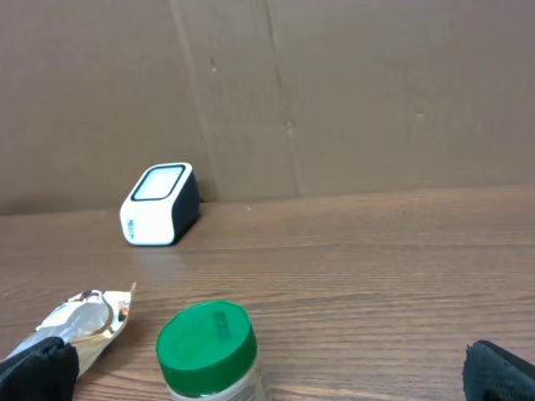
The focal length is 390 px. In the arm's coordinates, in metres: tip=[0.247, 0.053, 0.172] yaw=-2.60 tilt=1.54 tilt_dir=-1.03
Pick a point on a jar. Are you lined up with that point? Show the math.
Jar: pixel (207, 342)
Going straight down, the gripper lands: below the image
Gap right in the image ≈ -0.067 m
Gap up in the image ≈ 0.124 m
Image right, in the arm's axes = (cos(yaw), sin(yaw)) = (cos(-2.60), sin(-2.60)) = (-0.857, -0.516)
Image up, in the arm's axes = (-sin(yaw), cos(yaw)) = (0.516, -0.857)
Move = gap right * image right + gap up * image up = -0.067 * (-0.857, -0.516) + 0.124 * (0.516, -0.857) = (0.121, -0.072) m
Goal = tip + move = (0.247, 0.053) + (0.121, -0.072) = (0.368, -0.019) m
Distance to move = sqrt(0.121^2 + (-0.072)^2) = 0.141 m
Lined up (within 0.02 m)? 0.141 >= 0.02, so no
